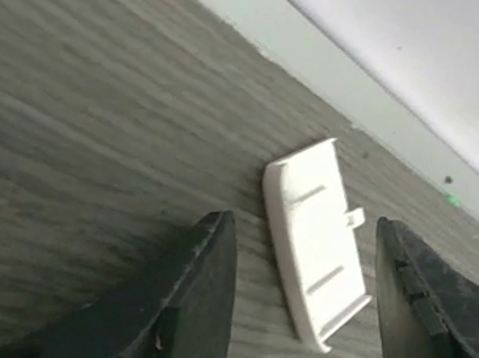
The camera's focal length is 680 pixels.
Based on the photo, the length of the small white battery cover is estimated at 5 cm.
